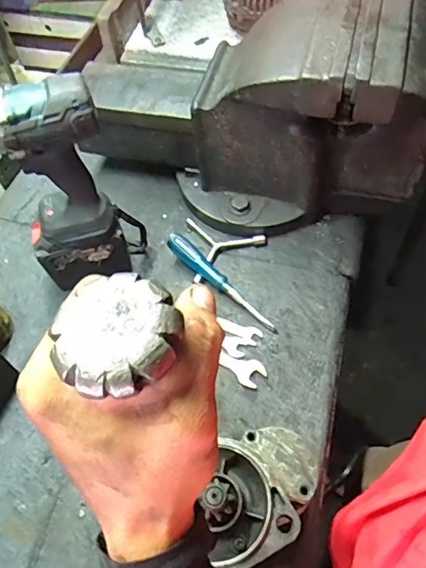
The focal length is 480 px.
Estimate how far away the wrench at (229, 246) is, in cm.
71.1
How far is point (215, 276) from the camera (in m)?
0.667
